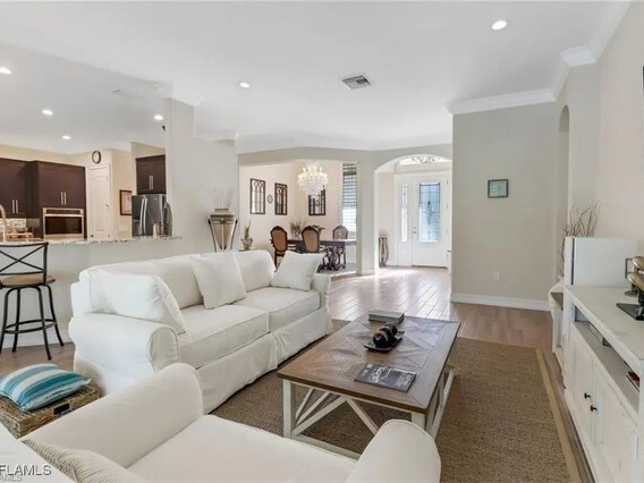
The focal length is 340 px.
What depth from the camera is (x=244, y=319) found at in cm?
246

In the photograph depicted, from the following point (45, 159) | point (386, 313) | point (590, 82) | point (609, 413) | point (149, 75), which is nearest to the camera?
point (609, 413)

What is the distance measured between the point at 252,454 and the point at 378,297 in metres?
4.18

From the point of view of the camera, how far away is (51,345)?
3317 millimetres

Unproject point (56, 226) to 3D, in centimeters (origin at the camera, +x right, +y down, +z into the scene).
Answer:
(-520, -30, 688)

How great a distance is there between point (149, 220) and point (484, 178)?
4.64 meters

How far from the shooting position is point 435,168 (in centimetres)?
805

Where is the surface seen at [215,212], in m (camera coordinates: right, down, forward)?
(-1.47, -0.40, 4.79)

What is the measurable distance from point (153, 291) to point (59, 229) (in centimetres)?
650

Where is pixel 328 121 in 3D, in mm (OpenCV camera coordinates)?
(110, -1991, 5672)

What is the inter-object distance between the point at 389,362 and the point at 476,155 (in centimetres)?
373

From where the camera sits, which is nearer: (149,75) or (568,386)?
(568,386)

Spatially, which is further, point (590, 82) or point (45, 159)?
point (45, 159)

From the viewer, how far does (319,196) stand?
31.3 ft

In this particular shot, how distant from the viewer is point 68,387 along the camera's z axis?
1902 millimetres

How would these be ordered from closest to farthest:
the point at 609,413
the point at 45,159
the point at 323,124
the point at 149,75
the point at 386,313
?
the point at 609,413 < the point at 386,313 < the point at 149,75 < the point at 323,124 < the point at 45,159

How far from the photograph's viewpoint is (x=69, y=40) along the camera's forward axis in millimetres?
3043

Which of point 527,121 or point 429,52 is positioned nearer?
point 429,52

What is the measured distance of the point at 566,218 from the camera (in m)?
3.89

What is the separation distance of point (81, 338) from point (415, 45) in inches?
135

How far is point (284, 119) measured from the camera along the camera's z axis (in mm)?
5601

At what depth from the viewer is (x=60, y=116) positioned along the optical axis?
519 cm

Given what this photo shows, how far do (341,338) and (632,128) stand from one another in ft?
8.08
